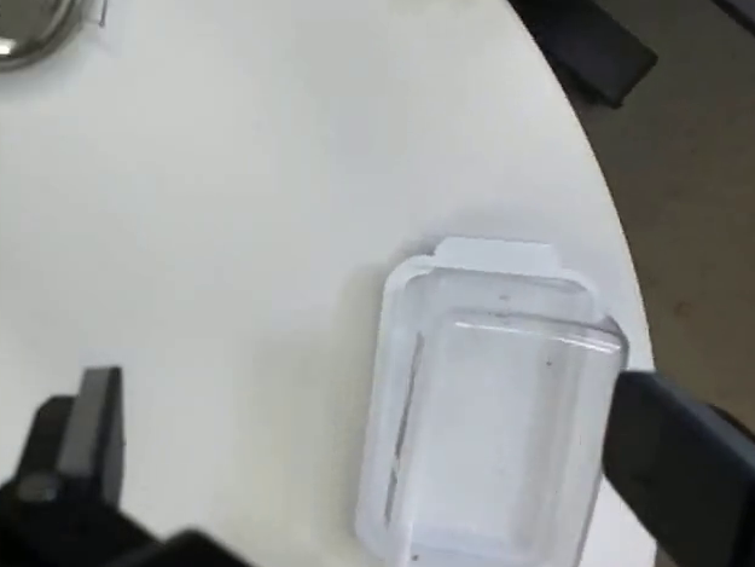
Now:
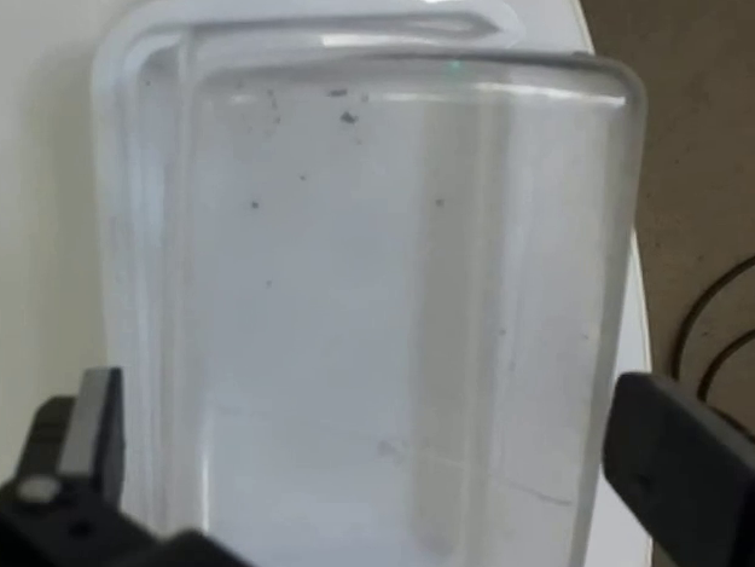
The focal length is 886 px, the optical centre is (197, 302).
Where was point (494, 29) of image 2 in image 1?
[583, 289]
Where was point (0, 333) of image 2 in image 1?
[312, 396]
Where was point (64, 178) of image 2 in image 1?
[359, 326]
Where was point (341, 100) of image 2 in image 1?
[505, 311]
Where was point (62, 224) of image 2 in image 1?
[353, 348]
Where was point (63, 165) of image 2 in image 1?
[359, 320]
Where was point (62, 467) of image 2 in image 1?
on the gripper
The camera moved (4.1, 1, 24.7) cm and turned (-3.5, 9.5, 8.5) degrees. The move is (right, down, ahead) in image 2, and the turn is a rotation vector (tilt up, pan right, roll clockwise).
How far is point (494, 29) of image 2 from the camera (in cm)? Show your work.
Match in image 1: (583, 289)
Lens distortion: small
Without the rotation = (583, 289) rotated by (3.5, -9.5, -8.5) degrees = (411, 193)
Parallax in y = 193 - 29 = 164 px
Pixels from centre = 193 - 302 = -109 px
Depth = (focal length · move down - pixels from centre · move ahead) / parallax = (886 · 1 - (-109) · 24.7) / 164 = (886 - (-2692.3)) / 164 = 3578.3 / 164 = 21.8 cm
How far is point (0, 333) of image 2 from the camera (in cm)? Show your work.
Match in image 1: (312, 396)
Lens distortion: small
Without the rotation = (312, 396) rotated by (3.5, -9.5, -8.5) degrees = (173, 334)
Parallax in x = 173 - 0 = 173 px
Pixels from centre = 173 - 197 = -24 px
Depth = (focal length · move right - pixels from centre · move ahead) / parallax = (886 · 4.1 - (-24) · 24.7) / 173 = (3632.6 - (-592.8)) / 173 = 4225.4 / 173 = 24.4 cm
